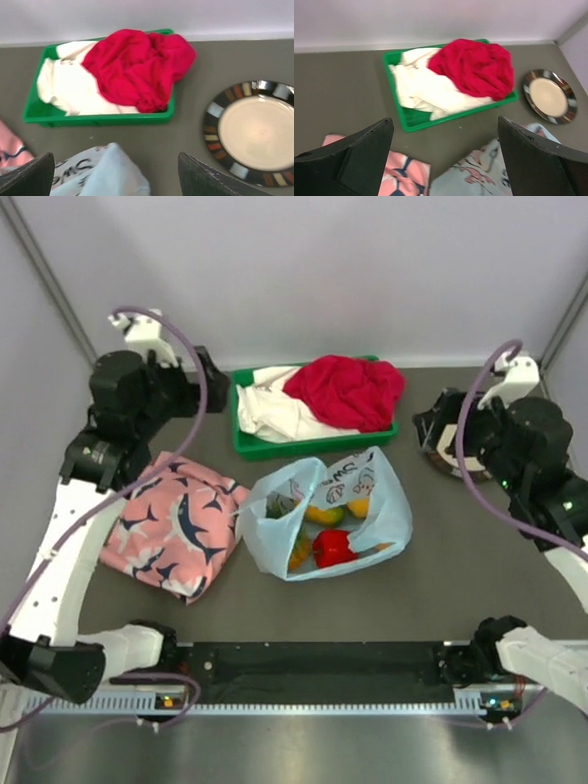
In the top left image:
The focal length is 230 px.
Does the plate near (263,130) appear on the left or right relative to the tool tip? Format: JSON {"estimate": "right"}
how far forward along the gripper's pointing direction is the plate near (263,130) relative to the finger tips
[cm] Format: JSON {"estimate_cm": 20.0}
